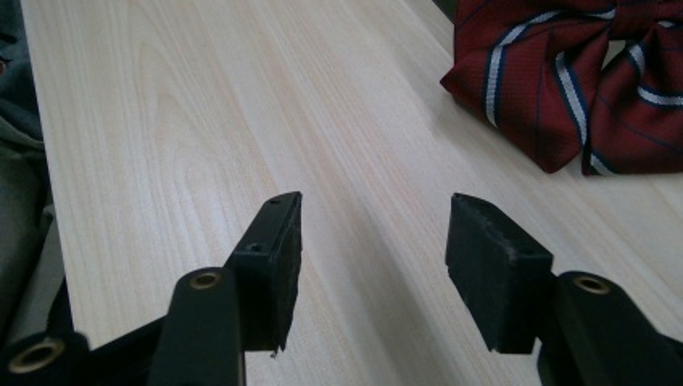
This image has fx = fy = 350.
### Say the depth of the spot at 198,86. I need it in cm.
About 19.4 cm.

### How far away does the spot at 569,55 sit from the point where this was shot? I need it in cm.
About 14.5 cm.

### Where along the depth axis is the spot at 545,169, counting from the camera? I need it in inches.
About 6.0 in.

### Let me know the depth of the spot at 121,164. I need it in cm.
About 18.1 cm.

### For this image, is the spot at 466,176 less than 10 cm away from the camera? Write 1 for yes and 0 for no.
0

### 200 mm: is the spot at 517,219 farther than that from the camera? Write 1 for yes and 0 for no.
0

